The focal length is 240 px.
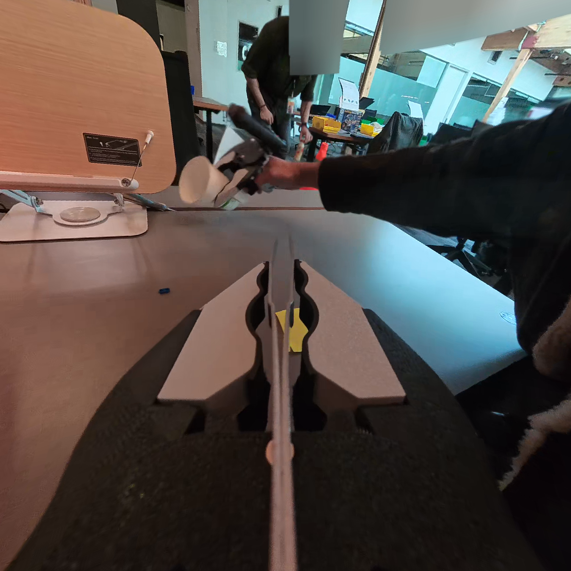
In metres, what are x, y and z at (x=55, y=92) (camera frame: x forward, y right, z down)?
(0.330, -0.317, -0.266)

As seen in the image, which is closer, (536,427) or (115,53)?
(536,427)

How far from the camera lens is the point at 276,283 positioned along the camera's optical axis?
419mm

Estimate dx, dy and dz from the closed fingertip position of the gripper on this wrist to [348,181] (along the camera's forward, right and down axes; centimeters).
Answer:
(27.8, 11.4, -17.2)

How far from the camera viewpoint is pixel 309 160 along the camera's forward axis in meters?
3.000

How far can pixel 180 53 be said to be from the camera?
82.7 centimetres

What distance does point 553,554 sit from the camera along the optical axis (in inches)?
7.55

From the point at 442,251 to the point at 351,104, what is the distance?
7.444ft

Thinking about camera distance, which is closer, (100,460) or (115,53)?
(100,460)

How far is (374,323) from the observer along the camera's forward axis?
89 mm

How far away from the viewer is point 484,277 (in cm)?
208.3

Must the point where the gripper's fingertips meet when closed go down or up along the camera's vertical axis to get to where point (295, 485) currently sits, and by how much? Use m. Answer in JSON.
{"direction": "down", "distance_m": 0.052}

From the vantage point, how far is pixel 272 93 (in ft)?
5.862

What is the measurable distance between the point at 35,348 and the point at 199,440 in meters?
0.330

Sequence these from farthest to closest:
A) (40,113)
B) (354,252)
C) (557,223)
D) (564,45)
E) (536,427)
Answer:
(564,45) → (354,252) → (40,113) → (557,223) → (536,427)

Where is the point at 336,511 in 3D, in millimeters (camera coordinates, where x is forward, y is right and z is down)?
(42, 9, 40)

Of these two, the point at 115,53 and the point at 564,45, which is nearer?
the point at 115,53

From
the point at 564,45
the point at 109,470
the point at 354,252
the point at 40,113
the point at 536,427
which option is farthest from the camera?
the point at 564,45

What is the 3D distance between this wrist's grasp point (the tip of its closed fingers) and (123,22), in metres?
0.471

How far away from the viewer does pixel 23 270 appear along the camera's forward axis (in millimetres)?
345

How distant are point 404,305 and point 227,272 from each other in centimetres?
32.2

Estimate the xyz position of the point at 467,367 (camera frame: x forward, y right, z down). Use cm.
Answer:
(34.3, 26.0, 11.7)

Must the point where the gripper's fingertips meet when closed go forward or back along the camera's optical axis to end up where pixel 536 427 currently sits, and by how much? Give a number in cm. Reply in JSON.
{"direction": "forward", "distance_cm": 8.5}

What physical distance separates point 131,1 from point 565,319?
320.8cm

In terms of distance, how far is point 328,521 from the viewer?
1.61 inches

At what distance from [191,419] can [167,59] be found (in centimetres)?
116.3

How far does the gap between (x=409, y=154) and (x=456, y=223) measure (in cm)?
13.1
